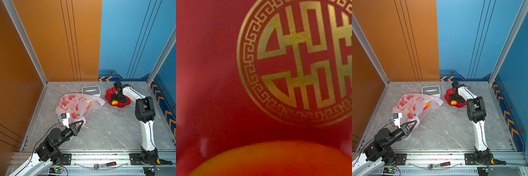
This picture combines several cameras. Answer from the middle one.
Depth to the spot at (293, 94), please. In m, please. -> 0.101m.
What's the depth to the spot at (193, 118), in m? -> 0.112m.
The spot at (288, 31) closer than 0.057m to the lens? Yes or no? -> No.
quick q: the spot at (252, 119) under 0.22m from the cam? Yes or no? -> Yes.
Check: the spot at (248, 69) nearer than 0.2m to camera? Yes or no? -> Yes.
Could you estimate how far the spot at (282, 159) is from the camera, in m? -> 0.088m.
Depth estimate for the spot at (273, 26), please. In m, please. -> 0.091m.
